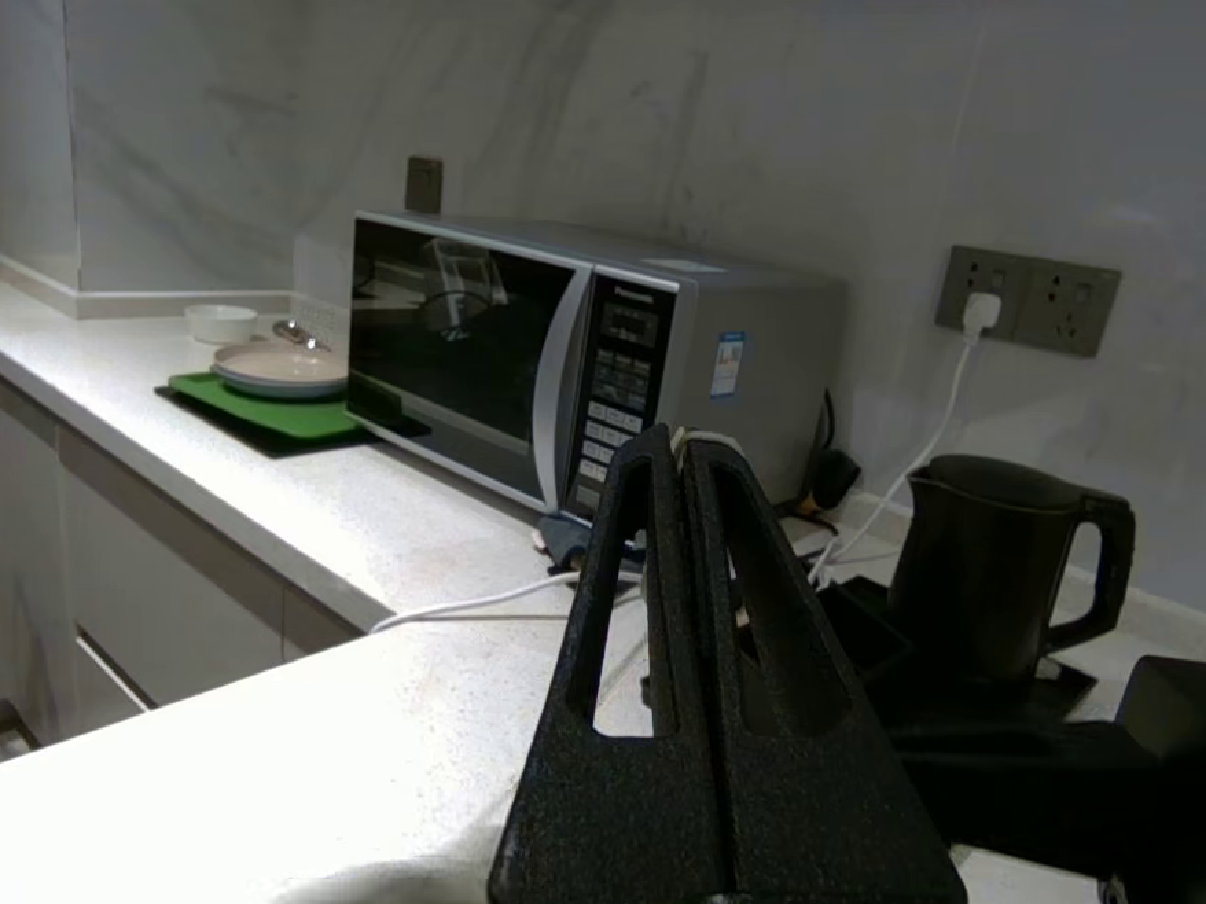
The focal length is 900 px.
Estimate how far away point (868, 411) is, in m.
1.071
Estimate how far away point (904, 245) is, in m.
1.003
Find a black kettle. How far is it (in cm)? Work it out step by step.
Position in the image: (999, 520)
Edges: (899, 556), (1124, 596)
Size in the image = √((1124 − 899)² + (596 − 556)²) = 229 px
Real size ≈ 18.2 cm
Distance from the camera = focal length × real size ÷ size in the image = 900 × 18.2 ÷ 229 = 71.5 cm
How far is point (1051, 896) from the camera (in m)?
0.556
